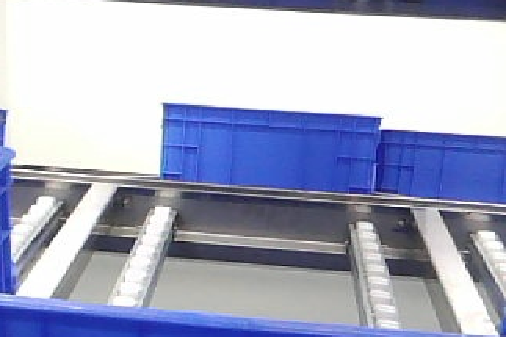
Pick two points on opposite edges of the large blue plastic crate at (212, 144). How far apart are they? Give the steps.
True size ≈ 39.6 cm
Edge pixels: (164, 142), (375, 155)
Size in pixels = √((375 - 164)² + (155 - 142)²) = 211 px
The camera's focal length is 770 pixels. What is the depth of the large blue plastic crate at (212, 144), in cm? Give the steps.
Depth = focal length × true size / size in pixels = 770 × 39.6 / 211 = 144.5 cm
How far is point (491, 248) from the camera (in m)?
1.004
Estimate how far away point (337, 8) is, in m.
1.979
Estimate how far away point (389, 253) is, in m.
1.096
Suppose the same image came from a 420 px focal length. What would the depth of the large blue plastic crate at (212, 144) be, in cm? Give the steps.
Depth = focal length × true size / size in pixels = 420 × 39.6 / 211 = 78.8 cm
